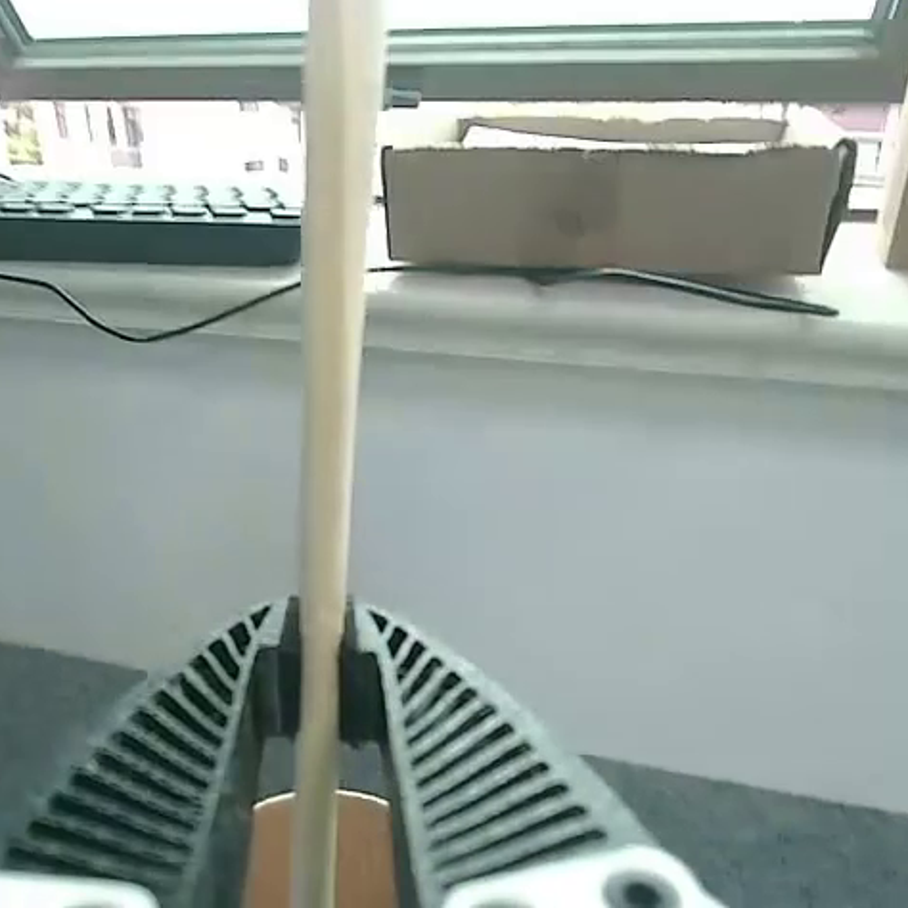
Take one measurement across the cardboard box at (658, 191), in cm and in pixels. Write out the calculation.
Real size ~ 17.9 cm
Opposite edges: (385, 191), (847, 191)
Size in pixels = 847 - 385 = 462 px
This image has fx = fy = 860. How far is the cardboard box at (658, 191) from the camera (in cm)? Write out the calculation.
Depth = focal length * real size / size in pixels = 860 * 17.9 / 462 = 33.3 cm
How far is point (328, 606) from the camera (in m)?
0.122
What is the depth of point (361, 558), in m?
0.477
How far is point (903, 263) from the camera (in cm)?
38.0
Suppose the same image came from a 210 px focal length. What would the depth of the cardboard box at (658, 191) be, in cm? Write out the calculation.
Depth = focal length * real size / size in pixels = 210 * 17.9 / 462 = 8.1 cm
